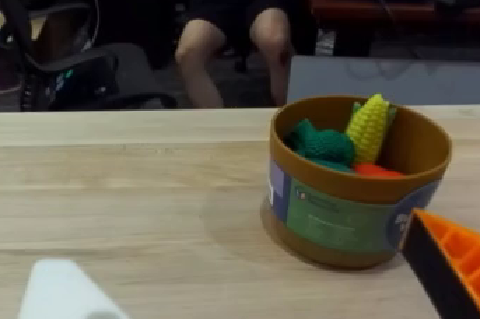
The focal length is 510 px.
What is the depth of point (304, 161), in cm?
37.3
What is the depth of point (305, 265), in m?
0.425
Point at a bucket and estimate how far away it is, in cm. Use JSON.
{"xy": [340, 217], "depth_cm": 38.1}
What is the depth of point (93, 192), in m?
0.517
